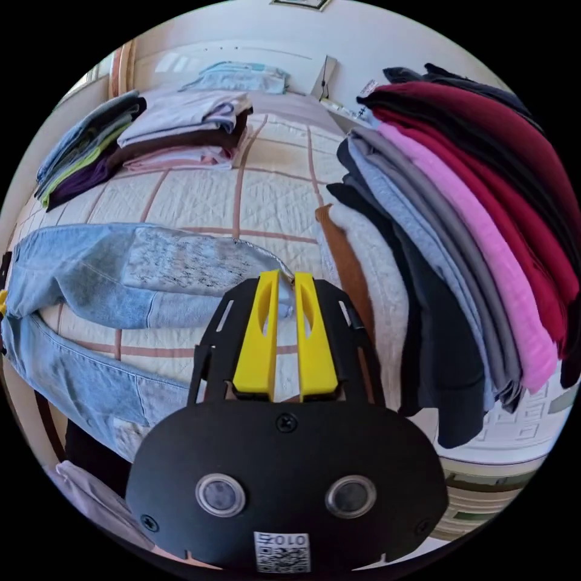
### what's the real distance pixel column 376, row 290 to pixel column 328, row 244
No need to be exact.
approximately 13 cm

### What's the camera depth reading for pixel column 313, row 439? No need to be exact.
approximately 4 cm

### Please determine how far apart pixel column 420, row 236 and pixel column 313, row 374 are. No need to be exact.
approximately 13 cm

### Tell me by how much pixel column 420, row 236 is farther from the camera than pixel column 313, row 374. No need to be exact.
approximately 4 cm

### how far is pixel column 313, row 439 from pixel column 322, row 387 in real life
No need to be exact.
approximately 2 cm

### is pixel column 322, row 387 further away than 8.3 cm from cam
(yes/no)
no

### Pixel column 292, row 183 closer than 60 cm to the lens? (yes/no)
yes

